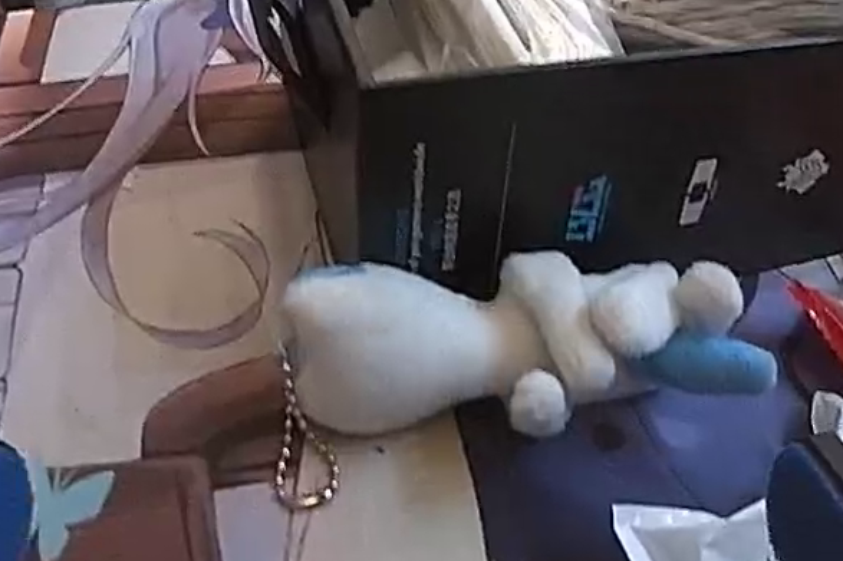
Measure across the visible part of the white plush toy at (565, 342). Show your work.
Real span ≈ 8.9 cm
Edges: (289, 361), (726, 332)
Apparent span = √((726 − 289)² + (361 − 332)²) = 438 px
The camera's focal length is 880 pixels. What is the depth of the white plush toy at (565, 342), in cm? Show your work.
Distance from the camera = focal length × real span ÷ apparent span = 880 × 8.9 ÷ 438 = 17.9 cm
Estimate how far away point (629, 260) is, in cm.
20.3
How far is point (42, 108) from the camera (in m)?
0.275
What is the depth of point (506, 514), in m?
0.171
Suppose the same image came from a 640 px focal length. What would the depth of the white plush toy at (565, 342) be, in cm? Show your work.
Distance from the camera = focal length × real span ÷ apparent span = 640 × 8.9 ÷ 438 = 13.0 cm
